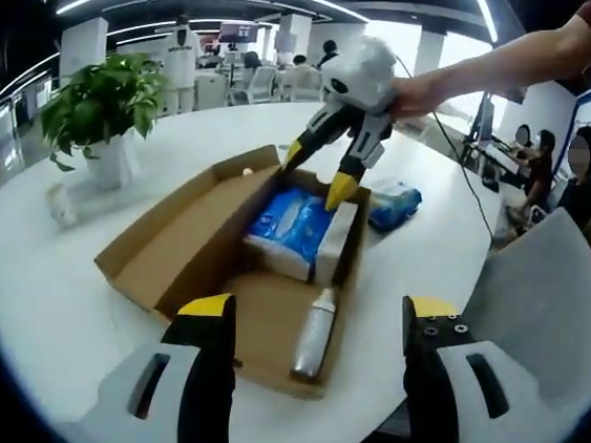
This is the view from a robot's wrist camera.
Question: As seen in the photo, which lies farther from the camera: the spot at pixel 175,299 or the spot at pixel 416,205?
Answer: the spot at pixel 416,205

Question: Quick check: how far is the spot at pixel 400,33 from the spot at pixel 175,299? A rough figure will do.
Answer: 607 cm

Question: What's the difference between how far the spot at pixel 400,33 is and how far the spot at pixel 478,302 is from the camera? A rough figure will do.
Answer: 310 cm

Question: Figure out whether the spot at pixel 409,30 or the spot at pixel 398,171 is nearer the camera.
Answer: the spot at pixel 398,171

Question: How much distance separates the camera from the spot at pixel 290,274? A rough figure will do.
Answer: 29 cm

